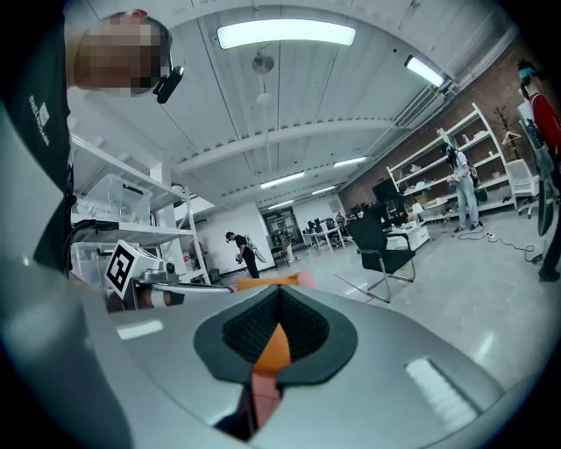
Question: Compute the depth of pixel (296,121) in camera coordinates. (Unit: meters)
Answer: It's about 2.014m away.

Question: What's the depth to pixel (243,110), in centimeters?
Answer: It's roughly 150.7cm from the lens.

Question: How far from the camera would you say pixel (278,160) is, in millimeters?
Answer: It's 3088mm away.

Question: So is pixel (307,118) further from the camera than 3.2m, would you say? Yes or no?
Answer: no

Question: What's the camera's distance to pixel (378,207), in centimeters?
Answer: Pixel (378,207) sits about 315.0cm away.

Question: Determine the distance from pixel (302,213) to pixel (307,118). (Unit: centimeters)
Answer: roughly 362.3cm

